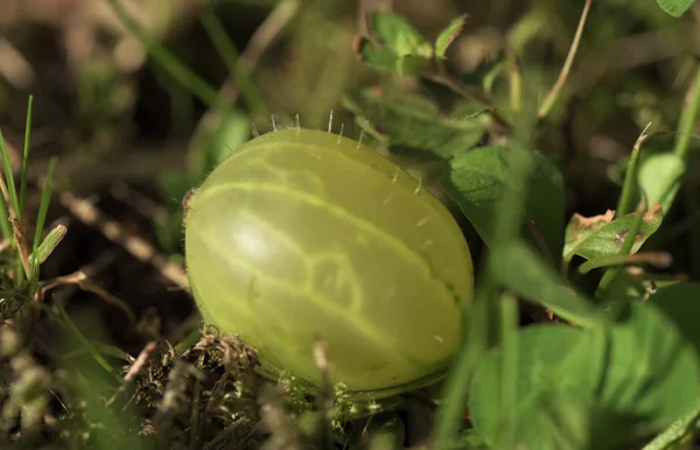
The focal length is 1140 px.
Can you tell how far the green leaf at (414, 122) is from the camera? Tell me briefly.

Approximately 3.8 inches.

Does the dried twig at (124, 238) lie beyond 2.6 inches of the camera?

yes

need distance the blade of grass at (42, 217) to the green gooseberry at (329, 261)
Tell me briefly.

1.0 inches

